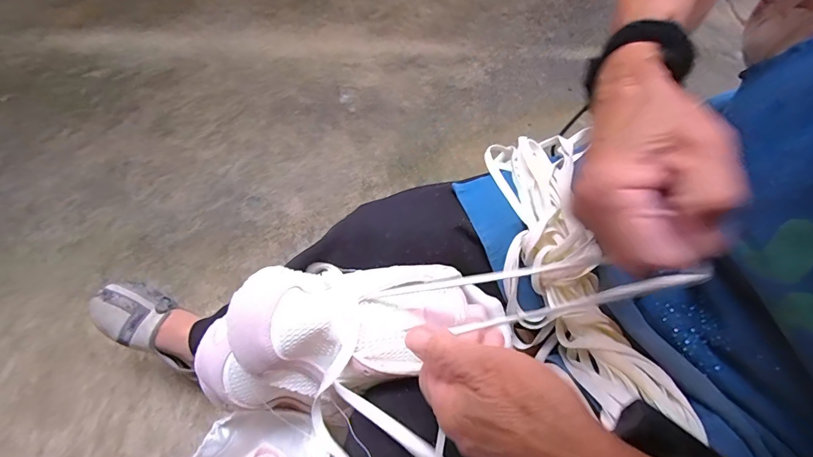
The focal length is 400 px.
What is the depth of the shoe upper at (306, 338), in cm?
31.4
